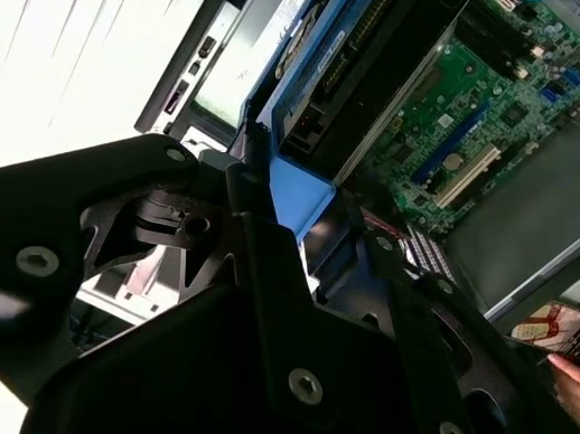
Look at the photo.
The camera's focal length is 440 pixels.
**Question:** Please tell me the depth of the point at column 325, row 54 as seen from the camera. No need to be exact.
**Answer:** 147 mm.

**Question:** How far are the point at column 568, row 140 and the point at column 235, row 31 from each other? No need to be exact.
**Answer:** 358 mm.

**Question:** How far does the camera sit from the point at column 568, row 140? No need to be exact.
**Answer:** 451 mm.

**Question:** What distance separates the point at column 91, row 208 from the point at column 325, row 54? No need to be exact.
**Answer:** 97 mm.

